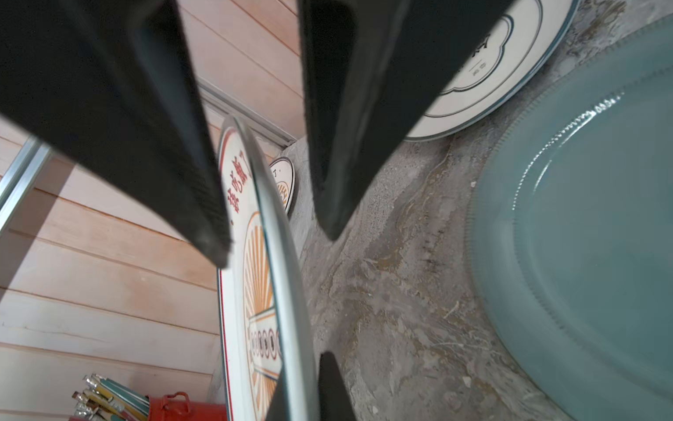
In this picture, how far from the camera is the blue-rimmed white plate located at (511,66)? In cm, please.
Answer:
about 27.1 cm
distance the blue-rimmed white plate located at (511,66) and point (539,367)
In cm, please.
Answer:
about 22.3 cm
Give the depth of point (382,367) relative to the camera. In cm, please.
Answer:
about 26.8 cm
